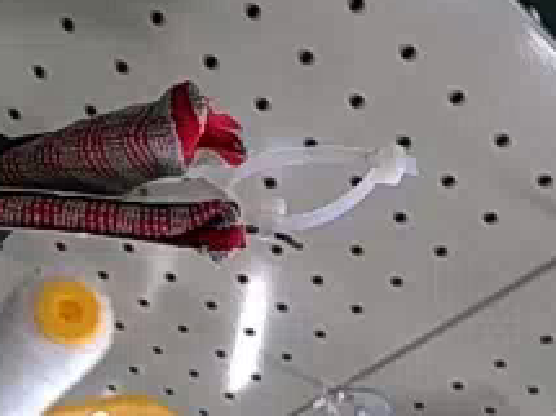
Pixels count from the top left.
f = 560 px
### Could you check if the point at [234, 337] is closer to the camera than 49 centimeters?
yep

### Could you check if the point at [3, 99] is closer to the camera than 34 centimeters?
yep

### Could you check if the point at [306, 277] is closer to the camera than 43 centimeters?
yep

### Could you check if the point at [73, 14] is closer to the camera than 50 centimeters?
yep

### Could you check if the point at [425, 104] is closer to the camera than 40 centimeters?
yep

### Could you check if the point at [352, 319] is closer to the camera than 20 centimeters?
nope

